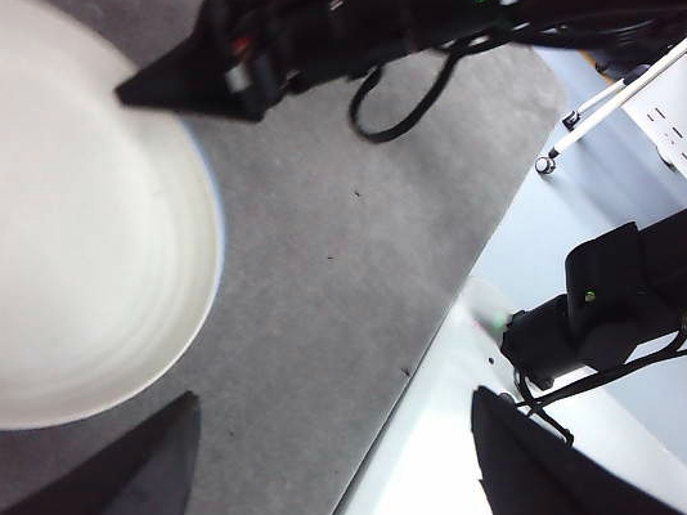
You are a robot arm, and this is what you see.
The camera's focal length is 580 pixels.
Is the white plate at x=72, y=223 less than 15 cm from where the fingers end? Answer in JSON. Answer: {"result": false}
